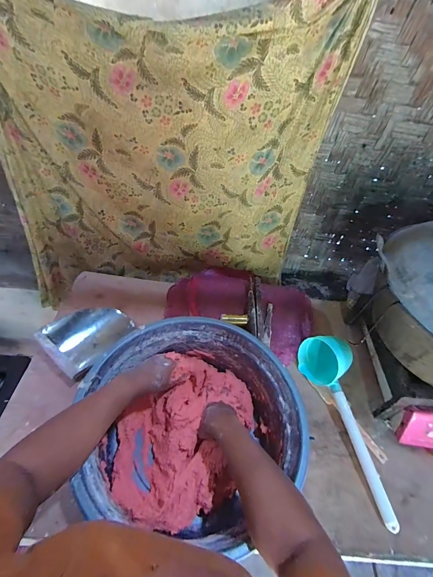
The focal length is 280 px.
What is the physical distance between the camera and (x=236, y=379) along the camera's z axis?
707 millimetres

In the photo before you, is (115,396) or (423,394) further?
(423,394)

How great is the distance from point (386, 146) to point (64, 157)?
0.855 meters

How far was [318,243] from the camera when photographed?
1.055 metres

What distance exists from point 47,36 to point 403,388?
103.2cm

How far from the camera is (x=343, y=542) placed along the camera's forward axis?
549mm

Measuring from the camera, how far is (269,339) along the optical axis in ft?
2.672

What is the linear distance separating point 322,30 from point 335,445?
35.15 inches

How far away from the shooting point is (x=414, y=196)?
2.918ft

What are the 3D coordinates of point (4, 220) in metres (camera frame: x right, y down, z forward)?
(-0.749, -0.240, 1.004)

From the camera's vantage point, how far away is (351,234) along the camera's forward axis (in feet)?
3.302

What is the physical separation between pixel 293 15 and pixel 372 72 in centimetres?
26.2

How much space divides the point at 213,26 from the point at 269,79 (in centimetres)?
14.3

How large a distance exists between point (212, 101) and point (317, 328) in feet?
2.222

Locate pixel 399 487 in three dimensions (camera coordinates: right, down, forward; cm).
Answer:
(40.2, 43.8, 62.4)

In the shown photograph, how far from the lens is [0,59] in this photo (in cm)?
57.2

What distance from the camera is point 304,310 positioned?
878 millimetres

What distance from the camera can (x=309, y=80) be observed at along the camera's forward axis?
0.617m

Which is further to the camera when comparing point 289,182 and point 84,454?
point 289,182

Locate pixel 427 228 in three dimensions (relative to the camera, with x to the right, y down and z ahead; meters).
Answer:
(0.494, -0.140, 0.665)

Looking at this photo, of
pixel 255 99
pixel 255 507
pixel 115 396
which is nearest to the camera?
pixel 255 507

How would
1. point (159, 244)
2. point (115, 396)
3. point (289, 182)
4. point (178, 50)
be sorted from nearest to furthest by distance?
point (115, 396) < point (178, 50) < point (289, 182) < point (159, 244)

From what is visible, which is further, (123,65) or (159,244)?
(159,244)
